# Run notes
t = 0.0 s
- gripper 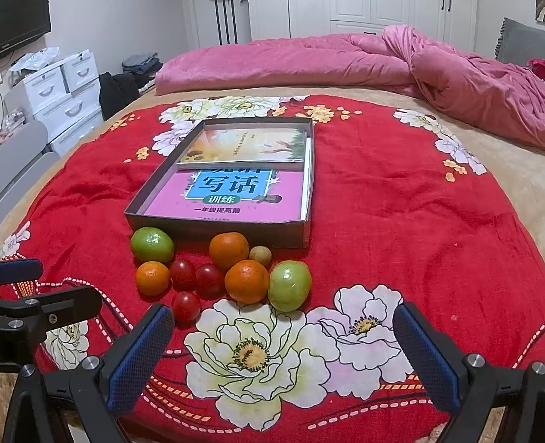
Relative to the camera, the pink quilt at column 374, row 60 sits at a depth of 70.1 cm.
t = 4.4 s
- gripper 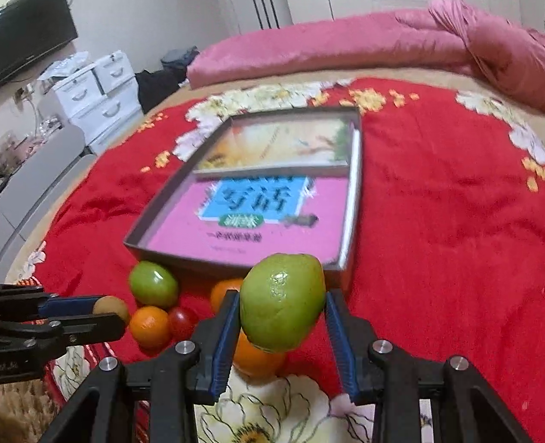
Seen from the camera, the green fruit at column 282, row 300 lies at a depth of 10.2 cm.
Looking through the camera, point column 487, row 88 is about 41.4 cm away.
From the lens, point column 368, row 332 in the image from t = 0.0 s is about 19.6 cm away.
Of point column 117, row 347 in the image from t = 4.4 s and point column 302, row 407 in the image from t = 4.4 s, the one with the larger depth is point column 117, row 347 in the image from t = 4.4 s.
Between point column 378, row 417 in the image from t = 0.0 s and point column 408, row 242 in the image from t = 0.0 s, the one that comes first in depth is point column 378, row 417 in the image from t = 0.0 s.
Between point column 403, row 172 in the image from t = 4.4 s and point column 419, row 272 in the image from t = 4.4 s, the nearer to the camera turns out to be point column 419, row 272 in the image from t = 4.4 s.
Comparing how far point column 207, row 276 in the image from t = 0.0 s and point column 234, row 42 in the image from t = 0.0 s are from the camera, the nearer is point column 207, row 276 in the image from t = 0.0 s.
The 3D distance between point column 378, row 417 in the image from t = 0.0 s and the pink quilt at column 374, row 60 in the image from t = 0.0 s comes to 90.9 cm.
